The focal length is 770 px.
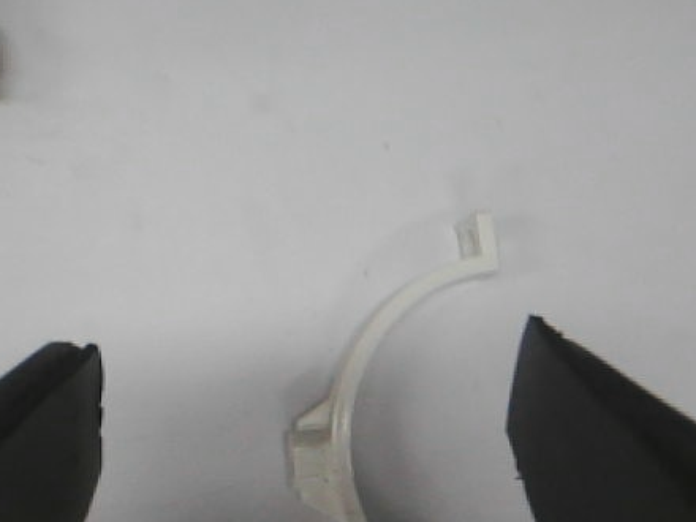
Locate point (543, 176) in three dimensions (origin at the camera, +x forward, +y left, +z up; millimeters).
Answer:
(285, -71, 31)

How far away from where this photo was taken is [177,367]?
9.86 inches

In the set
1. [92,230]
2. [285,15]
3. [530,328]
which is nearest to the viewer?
[530,328]

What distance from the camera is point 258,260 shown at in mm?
261

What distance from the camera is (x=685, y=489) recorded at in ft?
0.259

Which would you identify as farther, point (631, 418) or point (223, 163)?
point (223, 163)

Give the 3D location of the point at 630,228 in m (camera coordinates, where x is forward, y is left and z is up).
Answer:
(0.288, -0.102, 0.012)

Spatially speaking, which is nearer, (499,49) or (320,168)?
(320,168)

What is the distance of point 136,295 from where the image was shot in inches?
9.92

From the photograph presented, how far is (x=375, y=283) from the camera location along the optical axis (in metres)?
0.267

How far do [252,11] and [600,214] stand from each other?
146mm

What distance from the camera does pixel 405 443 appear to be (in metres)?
0.259

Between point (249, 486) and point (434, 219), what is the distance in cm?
10.8

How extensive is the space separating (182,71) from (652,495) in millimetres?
223

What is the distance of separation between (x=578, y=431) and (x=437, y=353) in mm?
164

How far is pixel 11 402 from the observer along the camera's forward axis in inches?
3.59

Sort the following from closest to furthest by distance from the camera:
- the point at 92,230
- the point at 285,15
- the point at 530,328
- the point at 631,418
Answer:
the point at 631,418 → the point at 530,328 → the point at 92,230 → the point at 285,15

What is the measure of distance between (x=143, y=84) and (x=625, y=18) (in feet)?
0.610

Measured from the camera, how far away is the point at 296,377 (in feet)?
0.841

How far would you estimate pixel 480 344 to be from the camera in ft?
0.885

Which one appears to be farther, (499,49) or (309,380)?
(499,49)

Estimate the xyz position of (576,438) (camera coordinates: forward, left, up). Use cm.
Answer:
(10.3, -2.9, -2.2)

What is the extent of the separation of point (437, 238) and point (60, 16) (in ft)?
0.500
